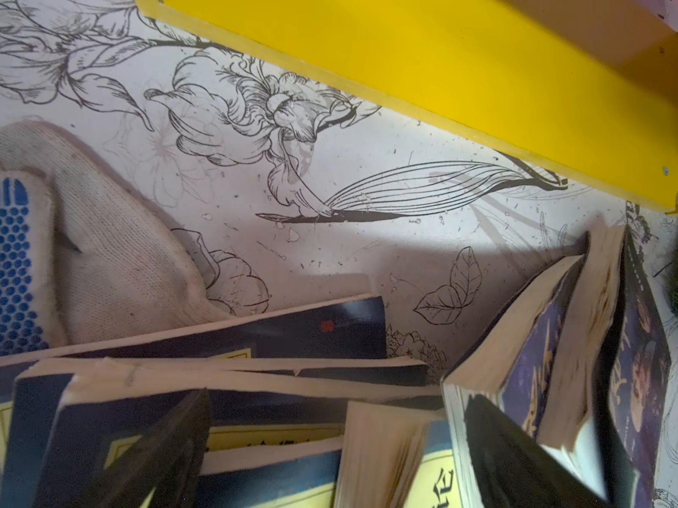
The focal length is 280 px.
Find the depth of the point at (579,448). (Unit: cm) Answer: Approx. 13.9 centimeters
Which is more close to camera, the point at (181,409) or the point at (590,360)? Answer: The point at (181,409)
How far back from the lens is the books at (280,329) in cm? Answer: Approx. 14.5 centimeters
Depth to the point at (307,40), please. (Unit: cm) Answer: Approx. 17.1 centimeters
Based on this photo, what's the distance between the books at (280,329) and the point at (643,20) in cm? Answer: Approx. 47.2 centimeters
How far does the camera sit from the point at (445,276) in cm? Answer: Approx. 20.7 centimeters
So how far away from us is the point at (313,189) in this picture in cm? Answer: Approx. 17.7 centimeters
Not the pixel distance, the real one: how far is the point at (307,40) from the point at (445,276) in cm? Answer: Approx. 17.1 centimeters
